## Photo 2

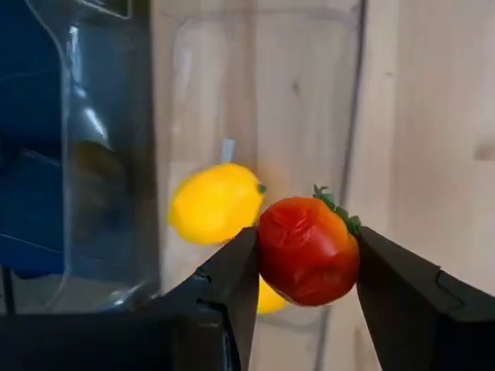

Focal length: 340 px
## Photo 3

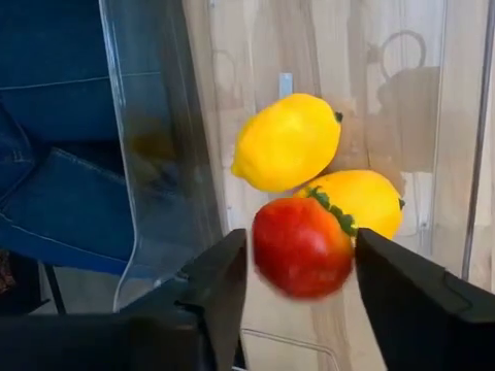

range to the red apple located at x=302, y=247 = 9 centimeters
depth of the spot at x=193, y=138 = 27 centimeters
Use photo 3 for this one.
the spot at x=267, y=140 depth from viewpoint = 18 centimeters
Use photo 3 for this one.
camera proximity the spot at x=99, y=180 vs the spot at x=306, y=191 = the spot at x=306, y=191
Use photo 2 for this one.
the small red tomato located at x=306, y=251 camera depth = 9 centimeters
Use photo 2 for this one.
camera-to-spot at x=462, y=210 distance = 19 centimeters
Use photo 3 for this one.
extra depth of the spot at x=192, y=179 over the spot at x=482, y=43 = 12 centimeters
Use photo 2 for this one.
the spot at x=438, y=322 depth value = 6 centimeters
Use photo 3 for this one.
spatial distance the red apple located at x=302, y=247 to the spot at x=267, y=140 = 10 centimeters
